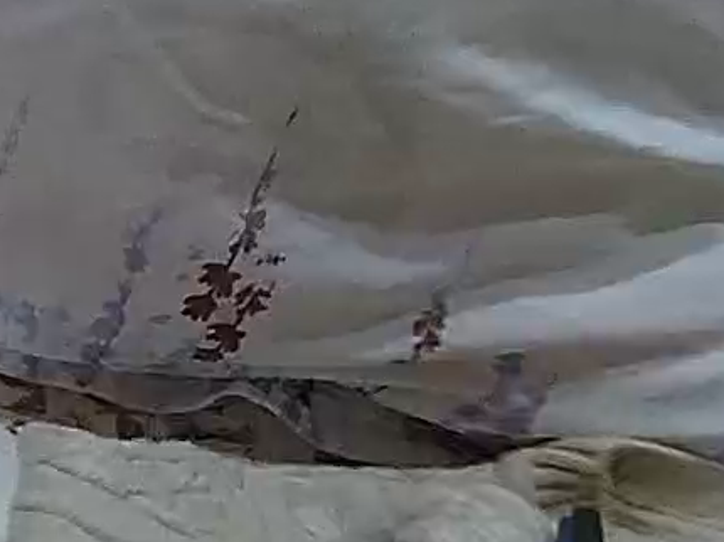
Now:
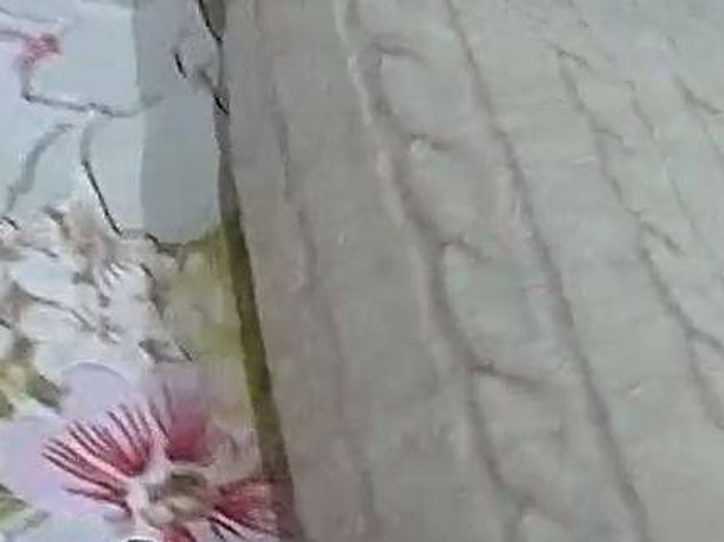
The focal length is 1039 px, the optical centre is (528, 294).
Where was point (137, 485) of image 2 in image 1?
out of view
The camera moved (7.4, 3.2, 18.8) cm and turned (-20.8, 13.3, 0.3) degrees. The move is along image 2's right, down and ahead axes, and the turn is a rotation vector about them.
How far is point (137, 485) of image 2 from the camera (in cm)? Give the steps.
Same point in image 1: out of view, so can't triangulate
Depth ~ 13.5 cm
